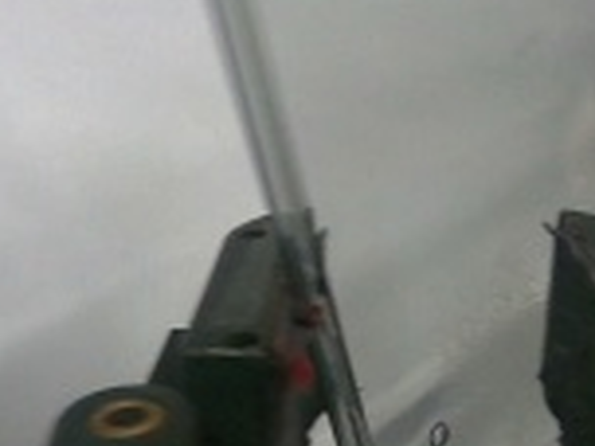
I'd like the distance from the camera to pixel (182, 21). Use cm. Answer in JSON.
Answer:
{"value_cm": 20.0}
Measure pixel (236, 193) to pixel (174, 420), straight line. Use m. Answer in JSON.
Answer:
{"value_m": 0.109}
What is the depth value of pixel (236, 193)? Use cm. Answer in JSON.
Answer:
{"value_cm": 17.7}
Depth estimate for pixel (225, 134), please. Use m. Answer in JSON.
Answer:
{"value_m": 0.185}
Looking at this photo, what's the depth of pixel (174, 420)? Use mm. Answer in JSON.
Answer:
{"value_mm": 71}
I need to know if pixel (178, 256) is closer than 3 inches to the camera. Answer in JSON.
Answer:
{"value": false}
